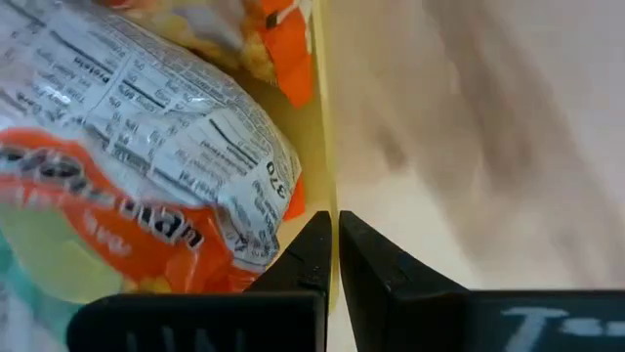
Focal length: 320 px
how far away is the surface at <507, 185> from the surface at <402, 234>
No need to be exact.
I get 5 centimeters.
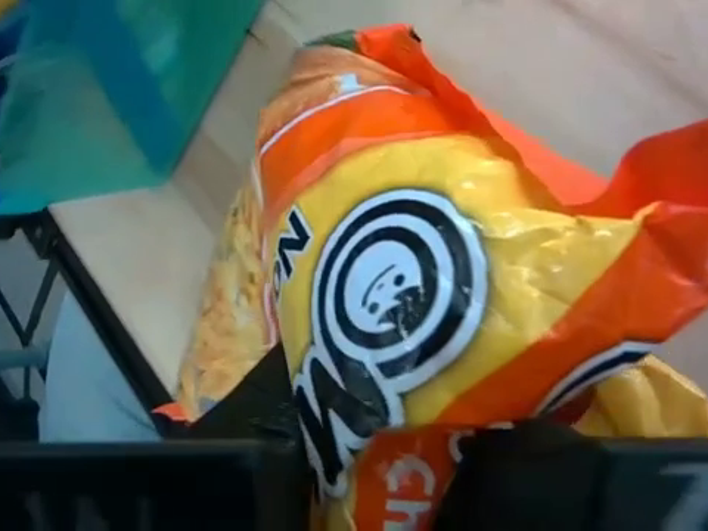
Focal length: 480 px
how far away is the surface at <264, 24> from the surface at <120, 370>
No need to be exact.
I get 16 centimeters.
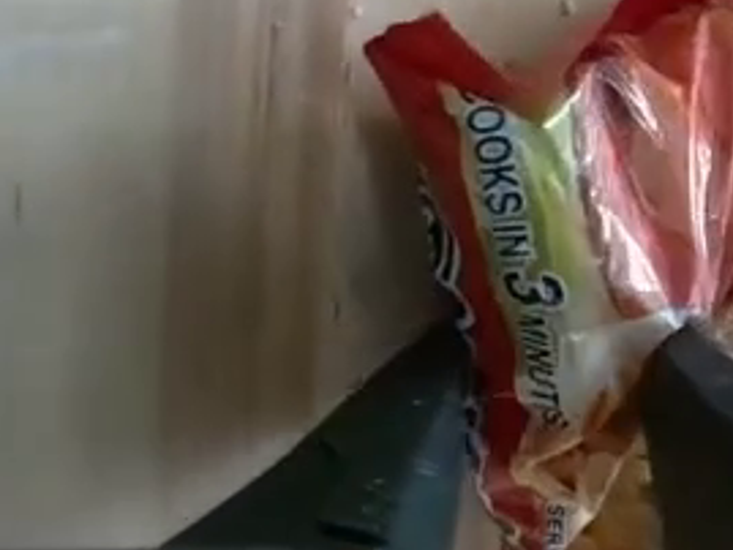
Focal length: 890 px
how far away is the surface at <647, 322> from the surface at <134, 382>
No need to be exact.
I get 5 centimeters.
